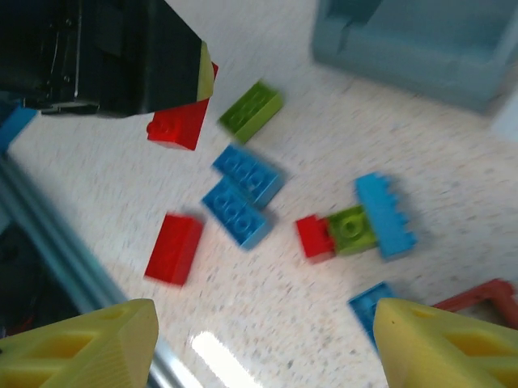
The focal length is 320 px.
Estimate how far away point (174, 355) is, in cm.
27.4
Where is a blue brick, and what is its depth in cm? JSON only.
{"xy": [260, 182], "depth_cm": 28.2}
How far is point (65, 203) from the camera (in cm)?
38.6
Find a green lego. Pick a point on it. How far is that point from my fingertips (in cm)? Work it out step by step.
Where the fingertips would meet: at (264, 314), depth ≈ 9.3 cm
Green lego: at (351, 232), depth ≈ 24.3 cm
Forward = object depth - fingertip depth = 24.3 - 9.3 = 15.0 cm
Right of the fingertips ≈ 6.9 cm
Down from the fingertips ≈ -0.8 cm
Distance = √(forward² + right² + down²) = √(15.0² + 6.9² + (-0.8)²) = 16.5 cm
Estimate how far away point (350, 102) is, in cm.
30.8
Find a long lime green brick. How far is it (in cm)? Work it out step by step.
Pixel: (252, 111)
Edges: (230, 133), (273, 89)
Size in pixels = √((273 - 230)² + (133 - 89)²) = 62 px
Actual size ≈ 6.2 cm
Distance from the camera = focal length · actual size / size in pixels = 320 · 6.2 / 62 = 32.0 cm
